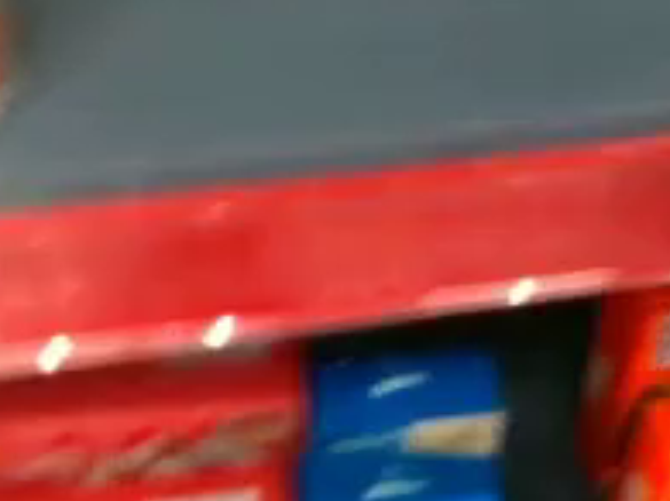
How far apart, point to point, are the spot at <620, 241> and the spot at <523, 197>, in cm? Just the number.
3.2
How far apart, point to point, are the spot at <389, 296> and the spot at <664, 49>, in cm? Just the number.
10.2
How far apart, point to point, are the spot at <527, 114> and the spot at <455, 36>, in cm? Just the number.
3.8
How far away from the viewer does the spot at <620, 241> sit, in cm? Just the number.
29.3
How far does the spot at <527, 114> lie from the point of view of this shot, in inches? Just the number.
11.3
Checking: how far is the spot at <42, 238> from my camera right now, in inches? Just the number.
10.6
